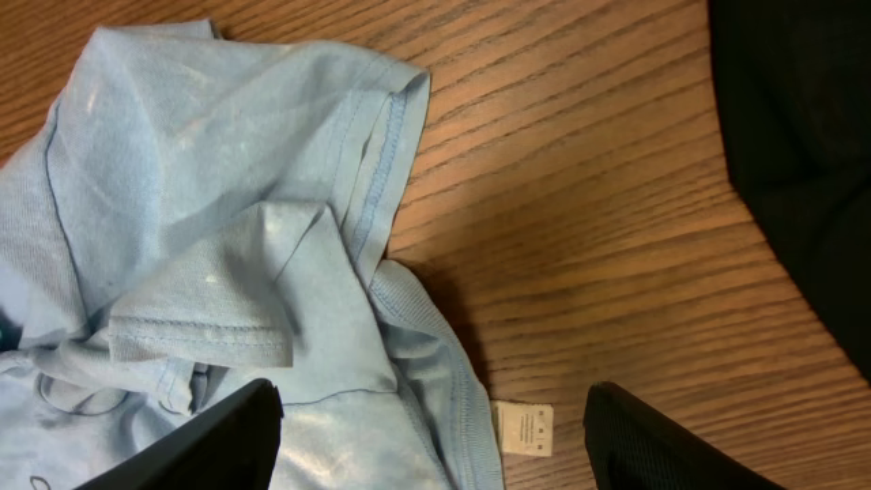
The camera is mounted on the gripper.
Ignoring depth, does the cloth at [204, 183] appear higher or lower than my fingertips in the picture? The cloth at [204, 183] is higher in the picture.
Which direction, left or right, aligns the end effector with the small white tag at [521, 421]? Going by the photo, right.
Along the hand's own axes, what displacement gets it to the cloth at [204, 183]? Measured from the fingertips in the gripper frame, the cloth at [204, 183] lies 0.091 m to the left, 0.020 m up and 0.097 m forward.
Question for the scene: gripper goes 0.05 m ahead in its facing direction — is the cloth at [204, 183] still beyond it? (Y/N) Y
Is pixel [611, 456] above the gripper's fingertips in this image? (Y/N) N.
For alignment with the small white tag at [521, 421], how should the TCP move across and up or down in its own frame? The gripper should go 0.042 m to the right and 0.090 m down.
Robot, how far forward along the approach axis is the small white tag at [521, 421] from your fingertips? About 0.081 m.
